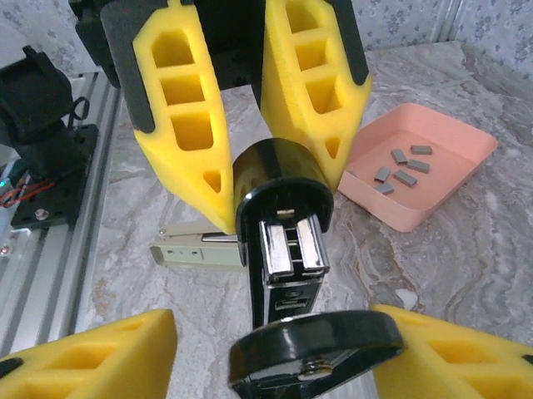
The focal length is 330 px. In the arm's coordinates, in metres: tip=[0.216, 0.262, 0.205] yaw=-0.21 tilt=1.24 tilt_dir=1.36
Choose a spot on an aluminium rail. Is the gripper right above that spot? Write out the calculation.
Aluminium rail: pixel (50, 250)
Where the gripper would land: (271, 322)
Offset right in the picture ≈ -0.238 m
Offset up in the picture ≈ 0.170 m
Picture right, in the arm's axes = (cos(yaw), sin(yaw)) = (cos(-0.21), sin(-0.21)) = (0.978, -0.208)
Picture up, in the arm's axes = (-sin(yaw), cos(yaw)) = (0.208, 0.978)
Move = offset right × picture right + offset up × picture up = -0.238 × (0.978, -0.208) + 0.170 × (0.208, 0.978) = (-0.197, 0.216) m
Target = tip + move = (0.216, 0.262) + (-0.197, 0.216) = (0.019, 0.478) m
Distance to move = √((-0.197)² + 0.216²) = 0.292 m
Lined up (within 0.02 m)? 0.292 ≥ 0.02, so no
